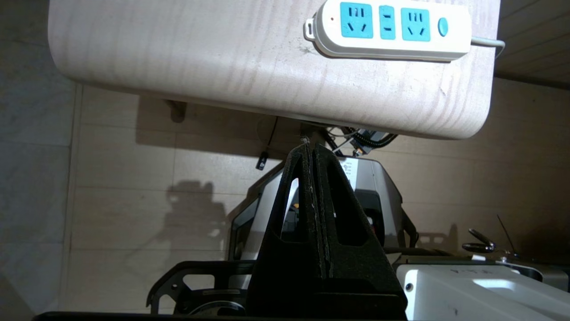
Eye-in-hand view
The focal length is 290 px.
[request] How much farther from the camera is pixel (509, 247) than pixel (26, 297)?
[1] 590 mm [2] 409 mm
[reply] 2
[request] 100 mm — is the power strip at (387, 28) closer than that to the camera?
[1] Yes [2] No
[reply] 2
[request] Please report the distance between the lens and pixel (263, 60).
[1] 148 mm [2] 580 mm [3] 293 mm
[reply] 3
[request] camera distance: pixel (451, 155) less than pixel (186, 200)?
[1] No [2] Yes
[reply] 1
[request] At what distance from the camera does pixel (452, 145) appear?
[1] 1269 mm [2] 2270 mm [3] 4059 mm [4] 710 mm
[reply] 1
